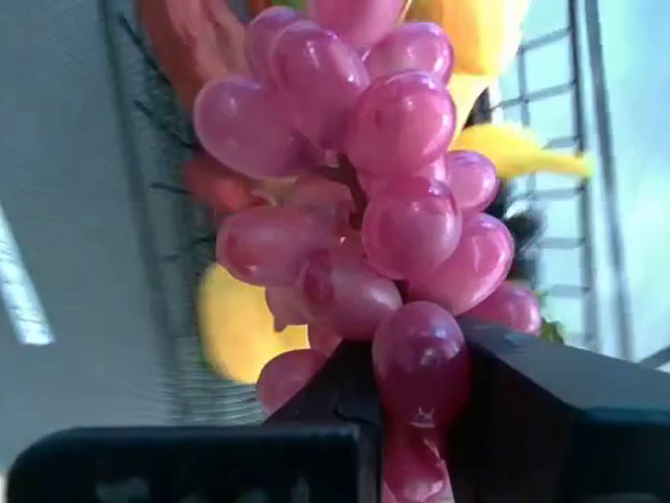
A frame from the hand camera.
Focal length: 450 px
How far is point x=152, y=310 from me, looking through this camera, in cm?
Roughly 27.8 centimetres.

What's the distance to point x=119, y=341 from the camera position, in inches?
Roughly 10.7 inches.

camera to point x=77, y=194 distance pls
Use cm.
Roughly 26.0 centimetres.

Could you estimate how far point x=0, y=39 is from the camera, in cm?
Roughly 24.2 centimetres.

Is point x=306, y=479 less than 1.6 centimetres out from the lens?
No.

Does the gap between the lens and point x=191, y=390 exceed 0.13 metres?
Yes.

